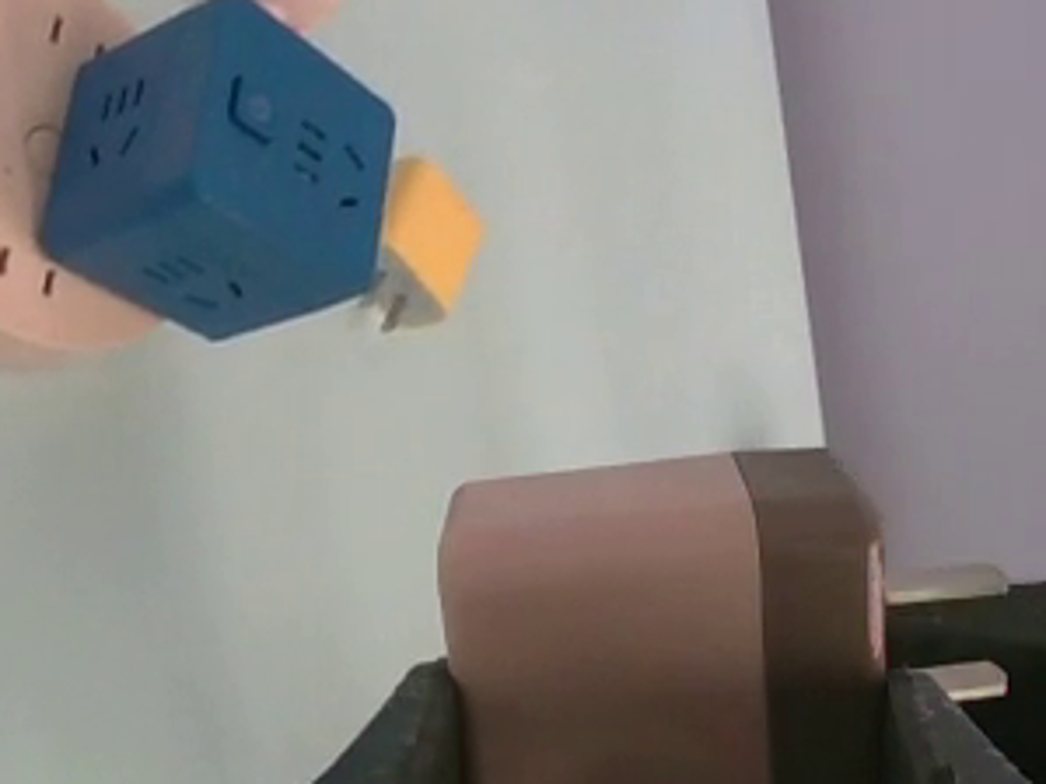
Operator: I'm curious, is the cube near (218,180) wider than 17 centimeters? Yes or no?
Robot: no
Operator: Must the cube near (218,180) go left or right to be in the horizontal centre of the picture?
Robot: right
